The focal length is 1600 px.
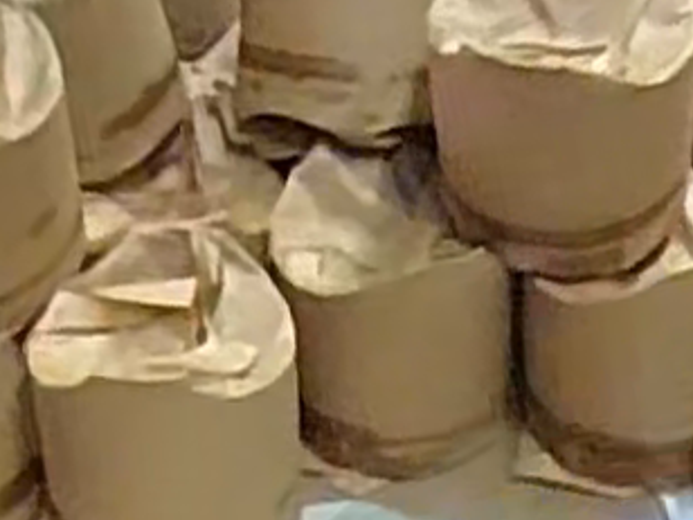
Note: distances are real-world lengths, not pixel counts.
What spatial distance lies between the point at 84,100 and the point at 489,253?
0.655 feet

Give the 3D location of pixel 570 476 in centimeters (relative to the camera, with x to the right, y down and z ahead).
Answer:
(9.8, 9.5, 69.6)

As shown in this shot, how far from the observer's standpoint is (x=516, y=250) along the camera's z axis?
64.8cm

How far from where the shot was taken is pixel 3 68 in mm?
625

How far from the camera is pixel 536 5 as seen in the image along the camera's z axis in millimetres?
630

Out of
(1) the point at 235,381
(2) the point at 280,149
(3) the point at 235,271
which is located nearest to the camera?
(1) the point at 235,381

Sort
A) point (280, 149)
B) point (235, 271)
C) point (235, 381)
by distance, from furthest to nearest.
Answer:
point (280, 149), point (235, 271), point (235, 381)

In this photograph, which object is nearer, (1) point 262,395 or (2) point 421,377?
(1) point 262,395

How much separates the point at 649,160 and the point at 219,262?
0.182 meters

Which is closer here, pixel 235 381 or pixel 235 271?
pixel 235 381

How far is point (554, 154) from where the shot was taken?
63.2 cm

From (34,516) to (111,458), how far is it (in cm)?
8.4

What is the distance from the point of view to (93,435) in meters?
0.611

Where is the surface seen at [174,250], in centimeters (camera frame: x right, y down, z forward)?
(-7.2, -0.4, 67.6)

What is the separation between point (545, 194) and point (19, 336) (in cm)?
22.4

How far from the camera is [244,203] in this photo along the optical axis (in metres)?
0.761

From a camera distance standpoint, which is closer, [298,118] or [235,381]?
[235,381]

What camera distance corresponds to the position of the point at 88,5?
0.683 m

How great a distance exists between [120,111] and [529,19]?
0.206 m

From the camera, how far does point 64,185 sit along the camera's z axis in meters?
0.641

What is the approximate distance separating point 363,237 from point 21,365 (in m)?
0.157

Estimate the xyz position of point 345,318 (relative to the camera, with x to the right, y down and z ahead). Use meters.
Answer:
(0.000, 0.024, 0.652)

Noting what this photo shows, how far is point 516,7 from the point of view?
24.87 inches
